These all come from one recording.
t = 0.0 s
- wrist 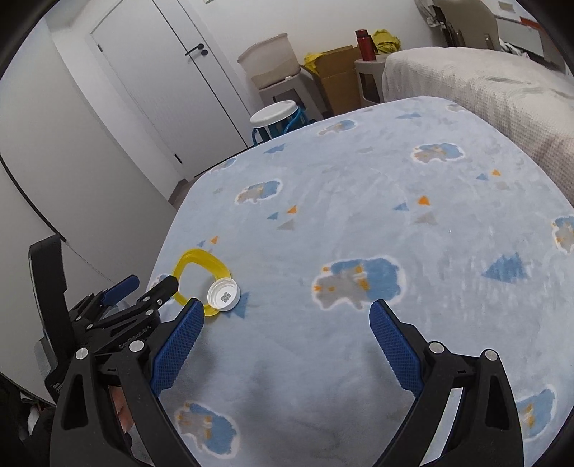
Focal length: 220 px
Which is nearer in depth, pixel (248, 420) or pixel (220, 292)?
pixel (248, 420)
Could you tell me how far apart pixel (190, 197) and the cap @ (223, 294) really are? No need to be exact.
34 centimetres
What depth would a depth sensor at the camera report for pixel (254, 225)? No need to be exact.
31 centimetres
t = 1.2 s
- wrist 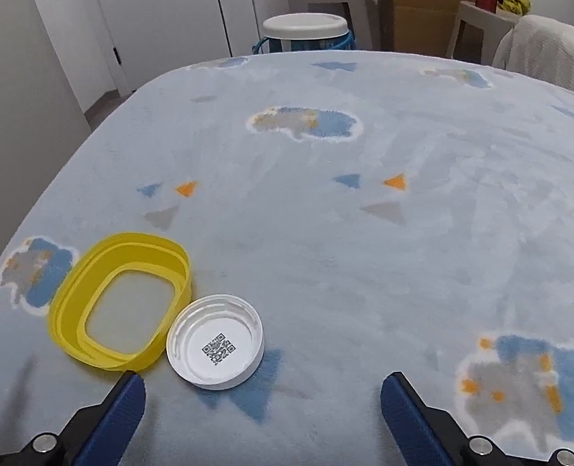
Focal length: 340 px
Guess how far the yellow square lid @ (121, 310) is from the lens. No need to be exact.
15 centimetres
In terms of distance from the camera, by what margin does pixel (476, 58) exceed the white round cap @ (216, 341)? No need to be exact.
78 centimetres
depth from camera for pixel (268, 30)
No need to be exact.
89 centimetres
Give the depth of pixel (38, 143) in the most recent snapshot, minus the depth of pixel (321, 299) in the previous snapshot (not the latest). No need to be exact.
45 centimetres
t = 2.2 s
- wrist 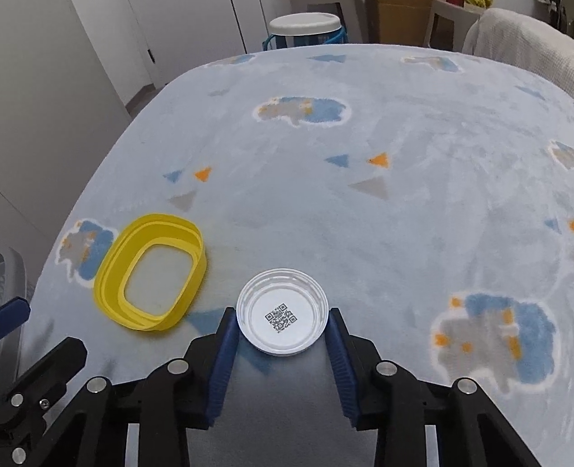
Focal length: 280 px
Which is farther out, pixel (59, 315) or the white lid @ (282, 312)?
pixel (59, 315)
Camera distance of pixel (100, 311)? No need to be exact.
15 centimetres
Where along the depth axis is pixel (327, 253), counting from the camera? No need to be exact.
15 centimetres
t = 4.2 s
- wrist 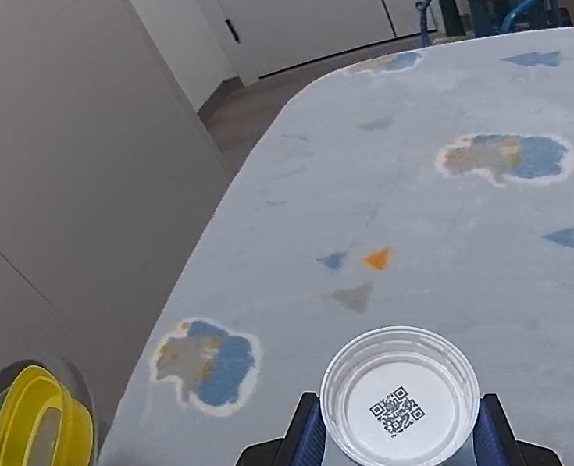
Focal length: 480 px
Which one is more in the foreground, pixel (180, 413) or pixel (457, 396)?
pixel (457, 396)
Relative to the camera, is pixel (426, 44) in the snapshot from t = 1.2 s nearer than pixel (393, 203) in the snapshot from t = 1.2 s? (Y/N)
N
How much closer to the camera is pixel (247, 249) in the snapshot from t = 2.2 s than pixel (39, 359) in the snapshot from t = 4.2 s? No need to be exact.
19 centimetres
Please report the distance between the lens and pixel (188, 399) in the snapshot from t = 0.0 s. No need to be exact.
18 centimetres
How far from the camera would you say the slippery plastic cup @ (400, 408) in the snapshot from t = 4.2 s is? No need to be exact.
12 centimetres
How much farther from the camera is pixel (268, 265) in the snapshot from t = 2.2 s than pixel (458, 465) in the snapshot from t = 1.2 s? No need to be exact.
9 centimetres
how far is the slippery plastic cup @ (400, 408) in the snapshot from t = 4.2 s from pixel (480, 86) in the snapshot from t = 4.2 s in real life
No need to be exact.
32 centimetres
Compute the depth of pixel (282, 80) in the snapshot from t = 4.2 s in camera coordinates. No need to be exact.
191 centimetres
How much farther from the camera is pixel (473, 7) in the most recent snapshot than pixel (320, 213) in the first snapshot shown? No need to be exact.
61 centimetres
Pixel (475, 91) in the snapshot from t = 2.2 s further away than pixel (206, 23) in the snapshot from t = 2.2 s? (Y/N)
N
